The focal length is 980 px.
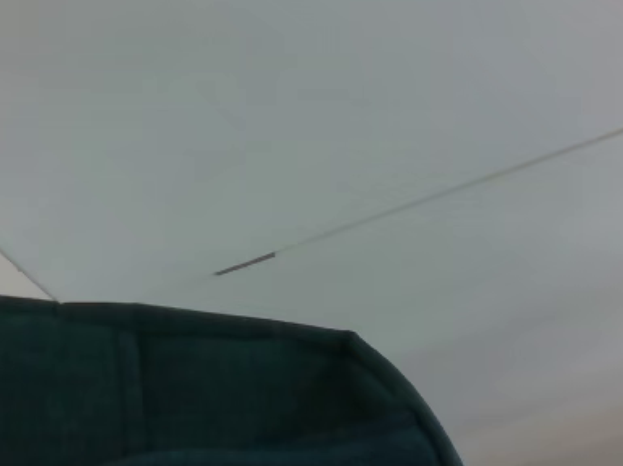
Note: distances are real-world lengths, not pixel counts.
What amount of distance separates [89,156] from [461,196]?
262mm

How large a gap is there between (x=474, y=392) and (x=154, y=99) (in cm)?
70.4

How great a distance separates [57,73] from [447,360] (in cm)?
60.7

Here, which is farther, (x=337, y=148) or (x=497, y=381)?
(x=497, y=381)

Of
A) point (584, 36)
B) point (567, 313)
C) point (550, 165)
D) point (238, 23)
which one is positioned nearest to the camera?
point (238, 23)

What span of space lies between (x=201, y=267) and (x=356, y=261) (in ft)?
0.386

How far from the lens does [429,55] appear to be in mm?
505

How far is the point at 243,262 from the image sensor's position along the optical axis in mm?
662

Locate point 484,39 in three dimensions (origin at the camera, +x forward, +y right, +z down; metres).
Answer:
(0.504, 0.086, -0.097)

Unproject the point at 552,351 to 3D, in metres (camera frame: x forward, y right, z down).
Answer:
(1.025, 0.242, 0.120)

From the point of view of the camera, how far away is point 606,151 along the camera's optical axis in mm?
654

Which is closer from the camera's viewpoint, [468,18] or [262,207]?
[468,18]

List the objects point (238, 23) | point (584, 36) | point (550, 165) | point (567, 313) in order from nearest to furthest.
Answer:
point (238, 23), point (584, 36), point (550, 165), point (567, 313)

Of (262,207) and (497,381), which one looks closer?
(262,207)

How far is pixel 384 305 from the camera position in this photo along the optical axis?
0.790 meters

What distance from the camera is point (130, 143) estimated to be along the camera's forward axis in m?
0.504

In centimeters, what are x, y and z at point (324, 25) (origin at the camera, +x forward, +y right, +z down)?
(45.9, 0.6, -9.7)

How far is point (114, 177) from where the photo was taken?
20.84 inches

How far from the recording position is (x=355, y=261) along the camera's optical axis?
0.704m

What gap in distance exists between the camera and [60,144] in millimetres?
490

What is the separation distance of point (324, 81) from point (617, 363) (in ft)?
2.470

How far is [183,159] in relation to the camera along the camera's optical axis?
1.739ft

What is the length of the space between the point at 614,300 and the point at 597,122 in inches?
13.91
